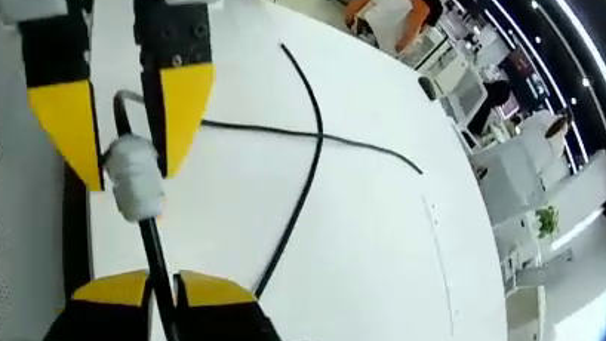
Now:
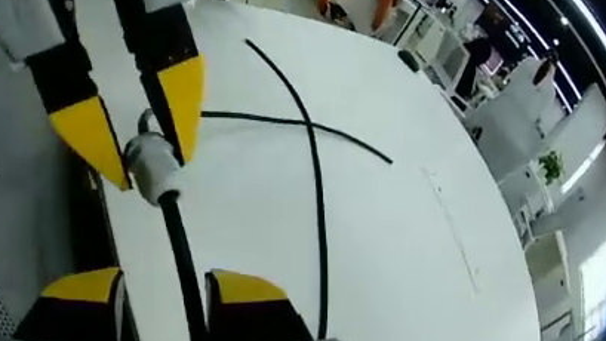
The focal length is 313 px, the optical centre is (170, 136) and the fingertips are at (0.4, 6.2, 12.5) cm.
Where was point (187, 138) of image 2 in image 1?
[177, 148]
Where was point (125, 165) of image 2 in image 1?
[100, 162]
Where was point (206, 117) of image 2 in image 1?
[206, 126]
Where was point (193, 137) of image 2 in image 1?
[185, 148]
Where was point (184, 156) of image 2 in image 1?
[169, 166]
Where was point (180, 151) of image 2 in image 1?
[165, 161]
